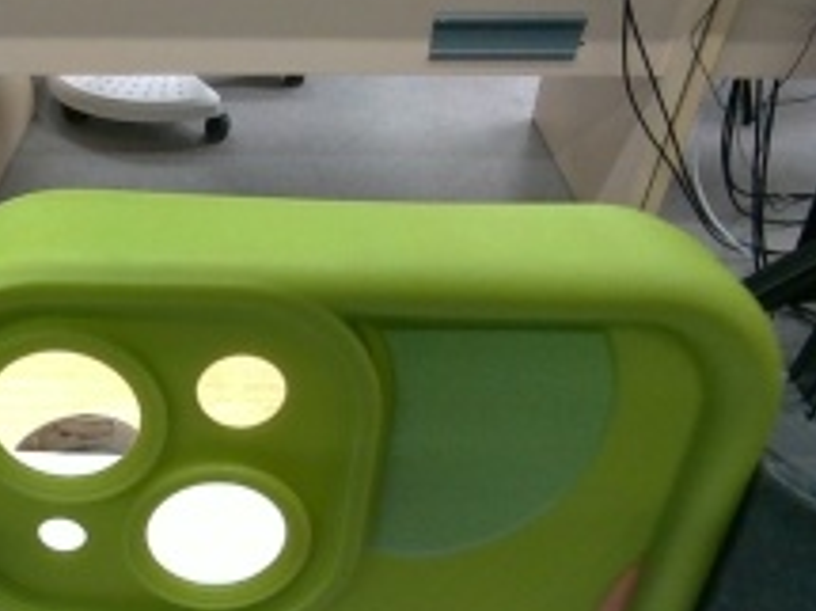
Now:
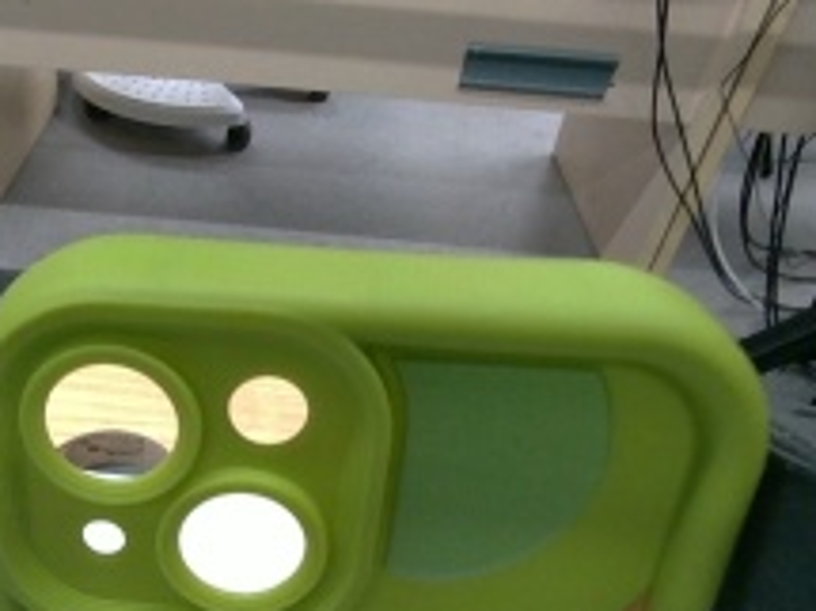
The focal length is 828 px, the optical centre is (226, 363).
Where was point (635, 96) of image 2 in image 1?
[606, 53]
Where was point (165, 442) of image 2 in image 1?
[133, 427]
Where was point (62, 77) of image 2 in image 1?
[37, 83]
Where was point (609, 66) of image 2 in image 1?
[577, 25]
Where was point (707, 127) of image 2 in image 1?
[681, 77]
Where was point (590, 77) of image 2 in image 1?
[559, 38]
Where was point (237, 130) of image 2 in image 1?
[215, 122]
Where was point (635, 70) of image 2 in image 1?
[603, 26]
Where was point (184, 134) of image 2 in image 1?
[163, 130]
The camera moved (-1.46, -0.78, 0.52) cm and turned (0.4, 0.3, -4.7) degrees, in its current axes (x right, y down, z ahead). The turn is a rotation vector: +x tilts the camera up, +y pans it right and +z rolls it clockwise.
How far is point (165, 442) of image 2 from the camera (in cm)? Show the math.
In image 1: (133, 427)
Lens distortion: small
Corrected for the turn = (133, 427) rotated by (-0.4, -0.3, 4.7) degrees = (123, 425)
Shift in x = 123 − 165 = -42 px
Pixels from centre = 123 − 226 = -103 px
Depth = (focal length × move right − pixels from centre × move ahead) / shift = (828 × (-1.46) − (-103) × 0.52) / (-42) = (-1208.88 − (-53.56)) / (-42) = -1155.32 / (-42) = 27.5 cm
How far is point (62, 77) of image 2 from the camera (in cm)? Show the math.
In image 1: (37, 83)
Lens distortion: small
Corrected for the turn = (37, 83) rotated by (-0.4, -0.3, 4.7) degrees = (56, 74)
Shift in x = 56 − 62 = -6 px, too small to triangulate
Depth ≈ 194.4 cm
